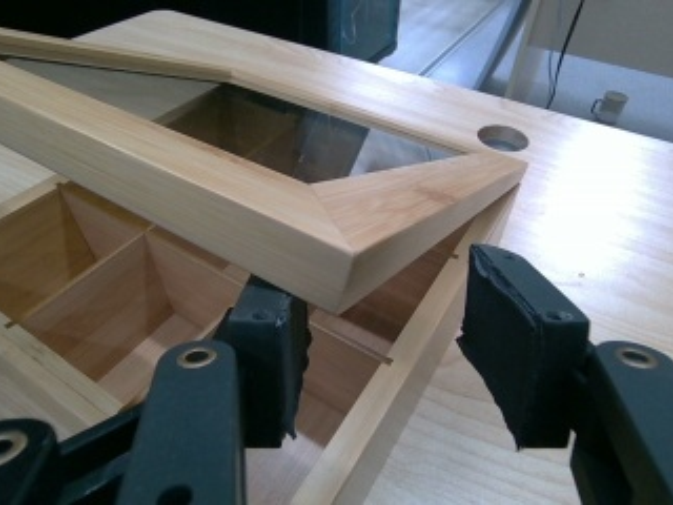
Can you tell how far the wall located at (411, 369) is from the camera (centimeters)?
The camera is 17.9 centimeters from the wall located at (411, 369).
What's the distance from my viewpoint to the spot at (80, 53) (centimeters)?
It's about 23.3 centimeters away.
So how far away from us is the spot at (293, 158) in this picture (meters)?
I'd say 0.295 meters.
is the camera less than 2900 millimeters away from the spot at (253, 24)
yep
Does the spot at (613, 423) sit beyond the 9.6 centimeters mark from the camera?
nope
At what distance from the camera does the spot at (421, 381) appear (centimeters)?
About 22.4 centimeters from the camera.
